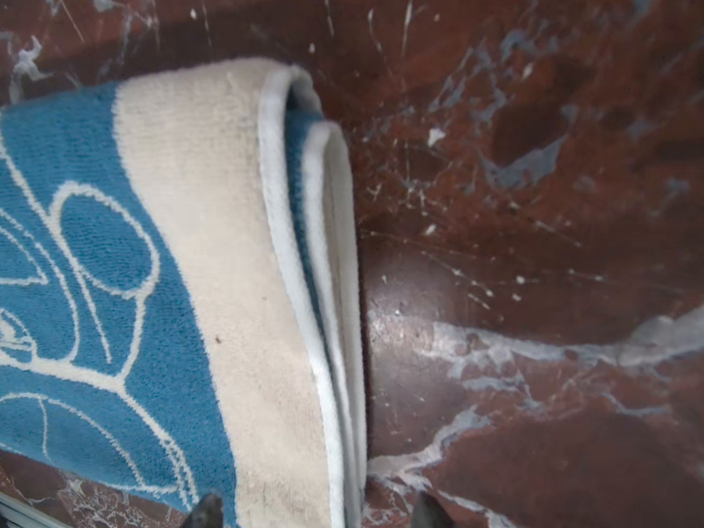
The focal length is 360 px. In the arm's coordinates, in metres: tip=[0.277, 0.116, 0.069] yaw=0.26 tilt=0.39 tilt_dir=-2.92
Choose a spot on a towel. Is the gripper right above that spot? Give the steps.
Towel: at (91, 255)
Where the gripper would land: (355, 400)
Error right in the image ≈ -0.103 m
Error up in the image ≈ 0.043 m
Image right, in the arm's axes = (cos(yaw), sin(yaw)) = (cos(0.26), sin(0.26)) = (0.966, 0.257)
Image up, in the arm's axes = (-sin(yaw), cos(yaw)) = (-0.257, 0.966)
Move = error right · image right + error up · image up = -0.103 · (0.966, 0.257) + 0.043 · (-0.257, 0.966) = (-0.111, 0.015) m
New position = tip + move = (0.277, 0.116) + (-0.111, 0.015) = (0.166, 0.131) m
Length of the move = √((-0.111)² + 0.015²) = 0.112 m
Lined up (within 0.02 m)? 0.112 ≥ 0.02, so no
